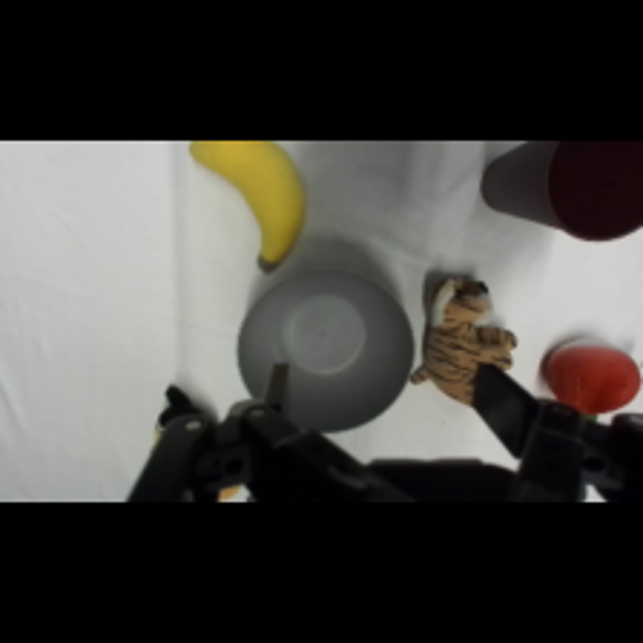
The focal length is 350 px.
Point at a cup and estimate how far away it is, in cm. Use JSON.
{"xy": [566, 185], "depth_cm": 31.8}
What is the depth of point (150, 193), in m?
0.355
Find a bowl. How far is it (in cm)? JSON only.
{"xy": [325, 348], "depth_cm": 40.2}
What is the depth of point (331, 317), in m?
0.391
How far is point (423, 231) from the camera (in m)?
0.370
